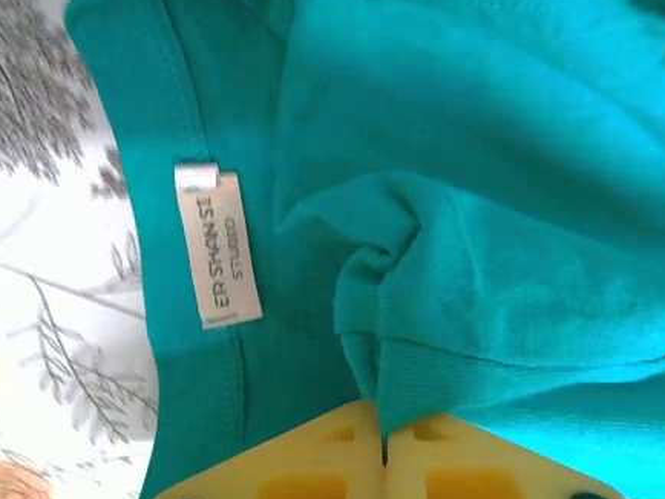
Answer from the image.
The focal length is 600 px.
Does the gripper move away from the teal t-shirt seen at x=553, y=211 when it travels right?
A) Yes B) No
B
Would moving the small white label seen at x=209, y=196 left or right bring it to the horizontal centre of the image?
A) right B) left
A
